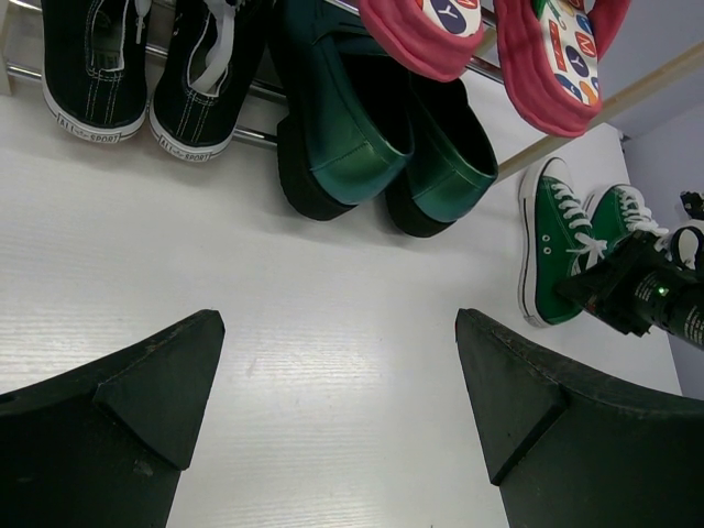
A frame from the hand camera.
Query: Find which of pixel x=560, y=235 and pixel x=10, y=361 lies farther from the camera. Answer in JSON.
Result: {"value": "pixel x=560, y=235"}
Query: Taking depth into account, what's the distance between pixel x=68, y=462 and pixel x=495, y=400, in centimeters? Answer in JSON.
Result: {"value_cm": 9}
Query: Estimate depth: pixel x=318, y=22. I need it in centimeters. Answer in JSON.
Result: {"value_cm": 37}
